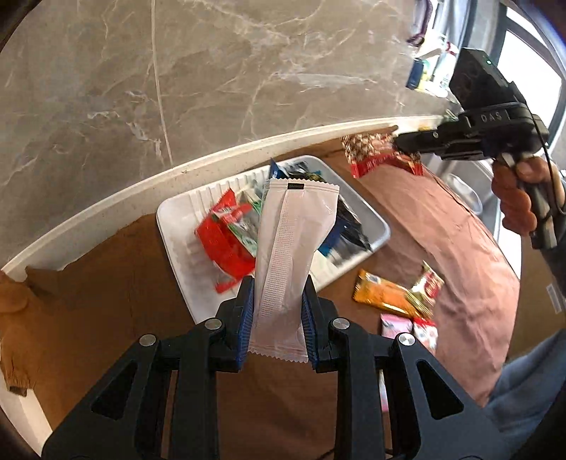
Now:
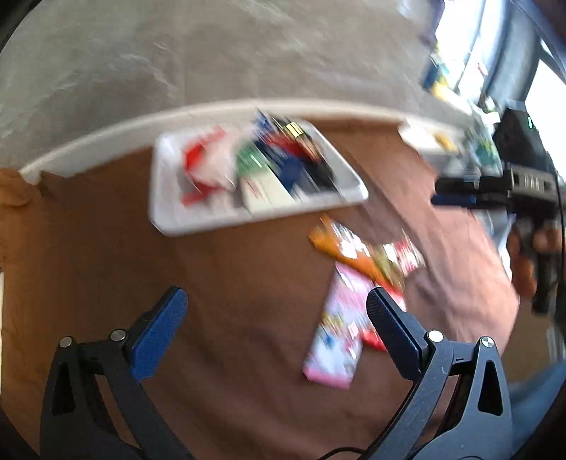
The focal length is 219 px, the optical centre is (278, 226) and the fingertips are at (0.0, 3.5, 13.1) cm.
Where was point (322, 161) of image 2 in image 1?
[345, 212]
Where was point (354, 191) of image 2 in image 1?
[382, 238]
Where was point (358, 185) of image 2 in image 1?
[385, 230]
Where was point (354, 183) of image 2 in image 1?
[381, 230]
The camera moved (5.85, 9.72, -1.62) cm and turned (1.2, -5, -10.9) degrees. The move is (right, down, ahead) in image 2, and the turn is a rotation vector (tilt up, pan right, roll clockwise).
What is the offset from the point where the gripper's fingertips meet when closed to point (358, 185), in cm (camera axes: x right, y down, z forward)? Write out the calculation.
Match in image 1: (385, 230)
Lens distortion: small
Corrected for the turn = (385, 230) rotated by (-1.2, 5, 10.9) degrees = (407, 258)
Shift in y = 258 - 185 = 73 px
Pixels from centre = 258 - 226 = 32 px
Depth = (focal length × move down - pixels from centre × move ahead) / shift = (219 × 9.72 - 32 × (-1.62)) / 73 = (2128.68 - (-51.84)) / 73 = 2180.52 / 73 = 29.9 cm
Right of the camera ≈ 11.7 cm
Down from the camera ≈ -6.1 cm
Offset = (right, down, depth) - fingertips = (11.7, -6.1, 29.9) - (0.0, 3.5, 13.1) = (11.7, -9.6, 16.8) cm
Between the fingers? no
